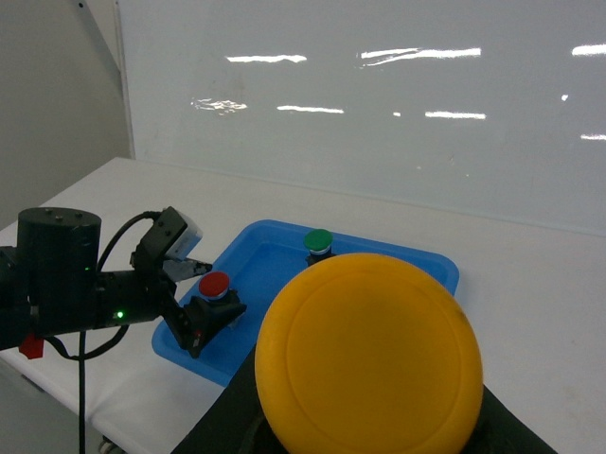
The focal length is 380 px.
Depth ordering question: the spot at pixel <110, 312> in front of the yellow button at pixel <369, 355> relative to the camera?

No.

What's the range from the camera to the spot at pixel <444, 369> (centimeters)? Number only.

6.4

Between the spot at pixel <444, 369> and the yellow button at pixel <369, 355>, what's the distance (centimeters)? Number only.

1.3

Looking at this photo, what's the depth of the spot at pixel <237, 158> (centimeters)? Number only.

80.8

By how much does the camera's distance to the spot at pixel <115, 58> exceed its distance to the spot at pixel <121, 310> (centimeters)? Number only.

55.9

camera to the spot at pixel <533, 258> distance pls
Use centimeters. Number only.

49.7

